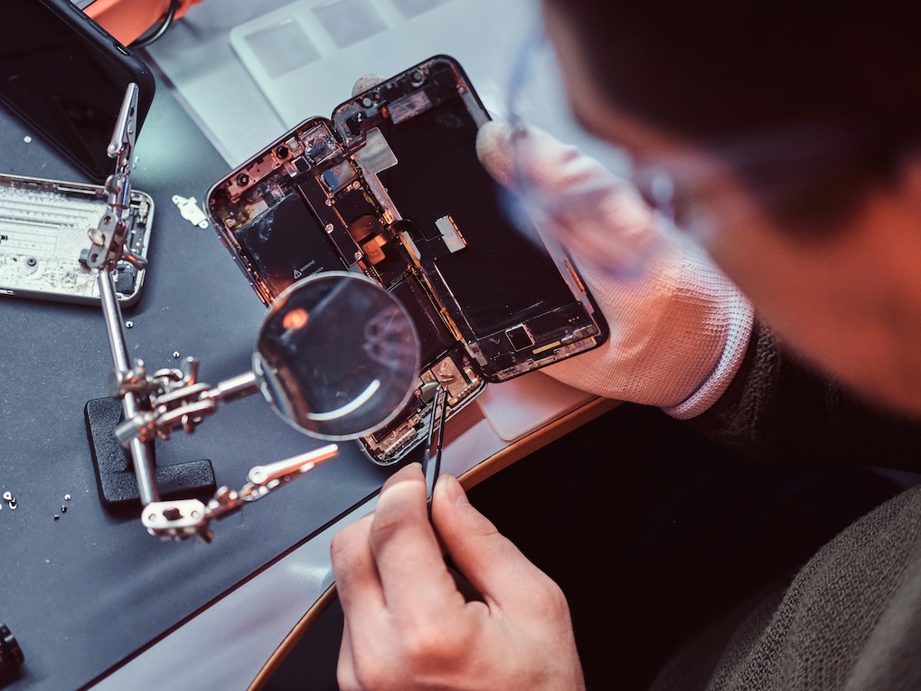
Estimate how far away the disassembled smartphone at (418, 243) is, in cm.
68.0
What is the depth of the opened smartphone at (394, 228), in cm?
68.0
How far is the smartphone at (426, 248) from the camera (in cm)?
68.0
